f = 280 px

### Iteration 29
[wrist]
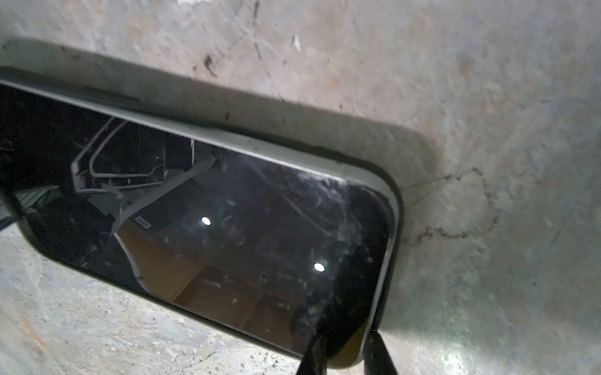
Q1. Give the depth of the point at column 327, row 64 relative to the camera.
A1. About 7.5 cm.

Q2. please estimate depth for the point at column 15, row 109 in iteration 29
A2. Approximately 11.2 cm.


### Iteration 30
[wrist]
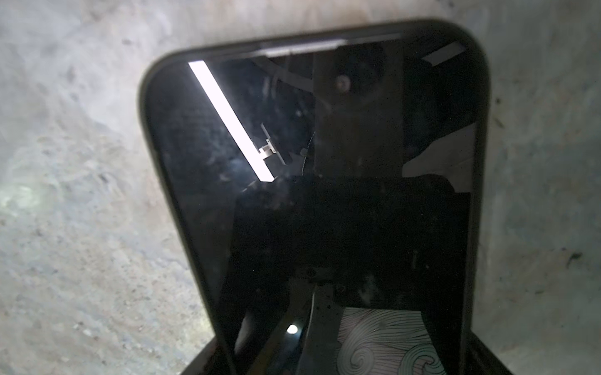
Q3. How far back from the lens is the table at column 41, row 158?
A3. That's 8.3 cm.

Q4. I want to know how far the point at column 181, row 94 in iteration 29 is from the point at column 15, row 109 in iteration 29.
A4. I'd say 6.1 cm.

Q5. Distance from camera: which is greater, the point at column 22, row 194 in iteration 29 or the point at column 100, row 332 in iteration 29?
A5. The point at column 100, row 332 in iteration 29 lies farther out.

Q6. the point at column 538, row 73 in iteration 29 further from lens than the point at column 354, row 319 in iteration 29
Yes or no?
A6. No

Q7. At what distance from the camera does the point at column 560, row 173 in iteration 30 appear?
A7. 6.7 cm.

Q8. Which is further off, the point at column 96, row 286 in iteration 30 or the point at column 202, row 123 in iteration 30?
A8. The point at column 96, row 286 in iteration 30 is the farther one.

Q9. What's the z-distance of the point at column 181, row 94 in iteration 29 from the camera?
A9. Depth: 9.6 cm.

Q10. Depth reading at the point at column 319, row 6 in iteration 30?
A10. I'd estimate 6.2 cm.

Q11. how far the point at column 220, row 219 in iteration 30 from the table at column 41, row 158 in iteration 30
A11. 4.7 cm or so.

